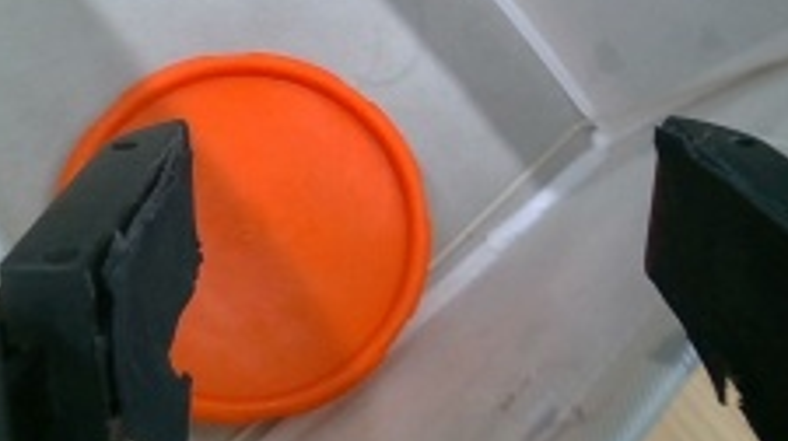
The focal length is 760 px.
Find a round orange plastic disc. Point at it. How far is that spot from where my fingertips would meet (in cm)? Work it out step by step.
Where the fingertips would meet: at (419, 159), depth ~ 11.2 cm
Round orange plastic disc: at (313, 208), depth ~ 31.7 cm
Ahead = object depth - fingertip depth = 31.7 - 11.2 = 20.5 cm
Right of the fingertips ~ -2.8 cm
Down from the fingertips ~ 3.2 cm
Distance = sqrt(ahead**2 + right**2 + down**2) = sqrt(20.5**2 + (-2.8)**2 + 3.2**2) = 20.9 cm
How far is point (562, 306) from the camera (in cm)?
23.2
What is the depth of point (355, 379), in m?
0.302
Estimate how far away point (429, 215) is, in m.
0.353
